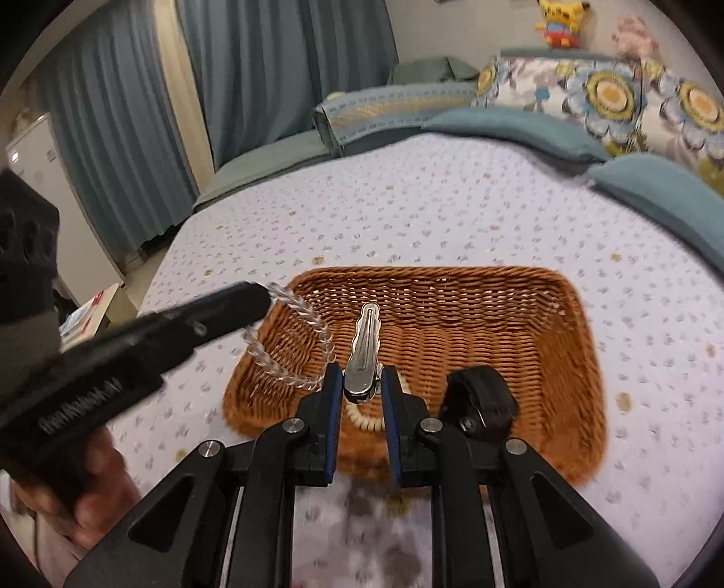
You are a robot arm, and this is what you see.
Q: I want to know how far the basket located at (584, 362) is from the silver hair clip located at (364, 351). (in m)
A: 0.161 m.
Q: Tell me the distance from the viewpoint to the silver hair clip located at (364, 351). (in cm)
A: 13.5 cm.
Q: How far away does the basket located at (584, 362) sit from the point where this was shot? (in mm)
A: 149 mm.
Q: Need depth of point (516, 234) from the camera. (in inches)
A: 15.1 in.
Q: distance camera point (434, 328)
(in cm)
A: 27.4 cm.
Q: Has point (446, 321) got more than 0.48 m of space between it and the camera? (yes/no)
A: No.
